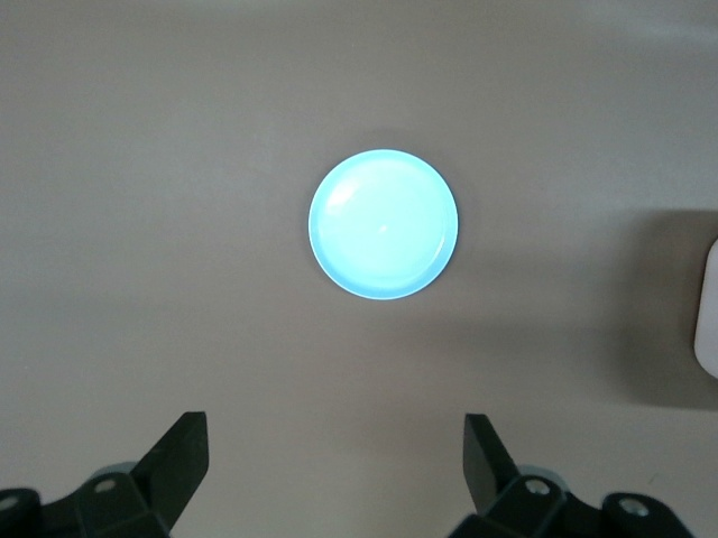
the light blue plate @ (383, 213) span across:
18.6 centimeters
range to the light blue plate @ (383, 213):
55.5 centimeters
